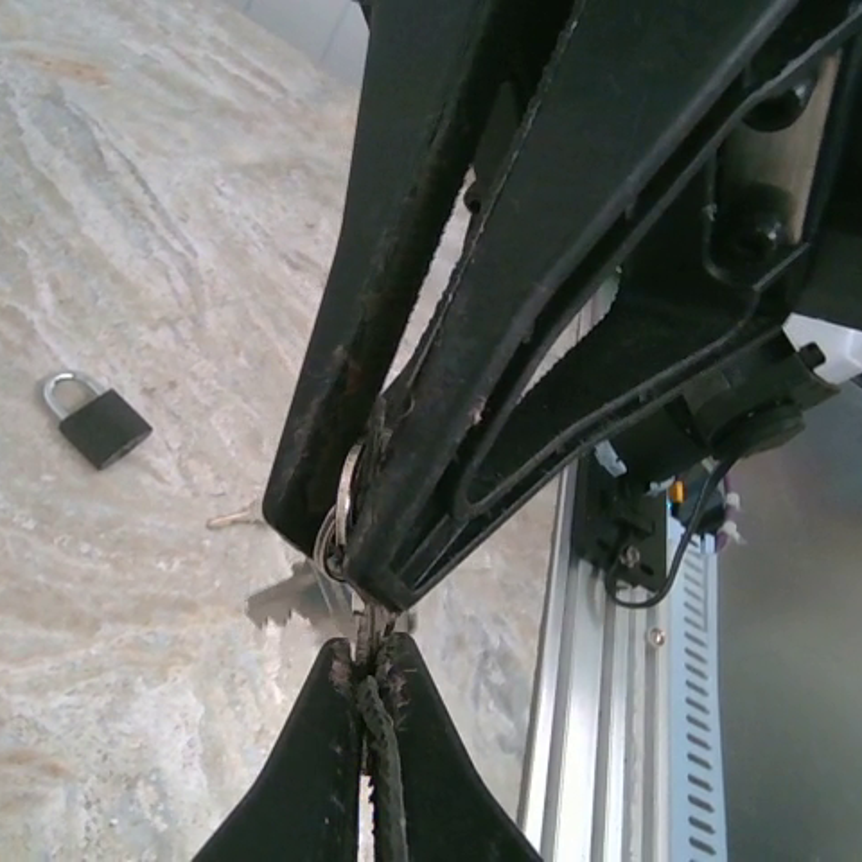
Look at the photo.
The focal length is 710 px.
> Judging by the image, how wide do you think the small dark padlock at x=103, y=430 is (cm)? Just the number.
3.1
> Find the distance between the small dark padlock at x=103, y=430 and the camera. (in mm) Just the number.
327
